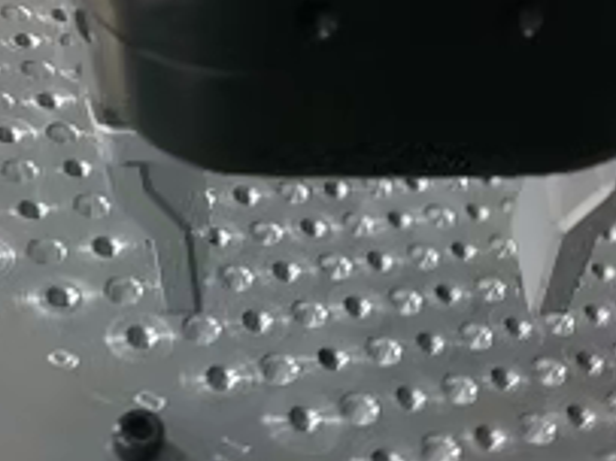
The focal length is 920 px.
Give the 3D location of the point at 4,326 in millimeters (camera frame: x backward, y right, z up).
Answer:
(-192, -63, -20)

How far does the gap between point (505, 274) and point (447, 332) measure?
34 mm

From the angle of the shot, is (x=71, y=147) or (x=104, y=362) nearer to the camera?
(x=104, y=362)

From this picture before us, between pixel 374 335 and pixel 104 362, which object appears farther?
pixel 374 335

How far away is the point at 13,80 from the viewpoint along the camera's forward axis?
25.4 centimetres

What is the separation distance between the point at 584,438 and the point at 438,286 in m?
0.053

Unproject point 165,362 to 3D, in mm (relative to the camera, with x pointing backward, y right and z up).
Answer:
(-198, -31, -28)

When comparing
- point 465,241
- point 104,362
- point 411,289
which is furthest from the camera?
point 465,241

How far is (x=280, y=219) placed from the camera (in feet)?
0.801

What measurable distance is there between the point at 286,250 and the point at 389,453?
2.43 inches

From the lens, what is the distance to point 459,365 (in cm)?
22.4

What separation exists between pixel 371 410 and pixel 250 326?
0.111ft

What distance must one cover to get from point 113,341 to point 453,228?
0.109 meters

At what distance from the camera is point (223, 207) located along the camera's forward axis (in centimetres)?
24.0

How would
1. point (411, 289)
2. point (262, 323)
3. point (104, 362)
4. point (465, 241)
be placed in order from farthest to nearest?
point (465, 241), point (411, 289), point (262, 323), point (104, 362)

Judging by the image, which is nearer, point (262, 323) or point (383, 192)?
point (262, 323)

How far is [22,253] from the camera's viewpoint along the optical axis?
0.208 m

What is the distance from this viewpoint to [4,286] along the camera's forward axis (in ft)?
0.655

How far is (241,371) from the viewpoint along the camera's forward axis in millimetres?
202

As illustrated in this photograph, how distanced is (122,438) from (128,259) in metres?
0.054

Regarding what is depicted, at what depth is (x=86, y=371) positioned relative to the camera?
19.0 cm

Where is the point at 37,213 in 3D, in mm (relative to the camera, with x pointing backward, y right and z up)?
(-222, -65, 4)

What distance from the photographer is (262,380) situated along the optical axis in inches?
7.98
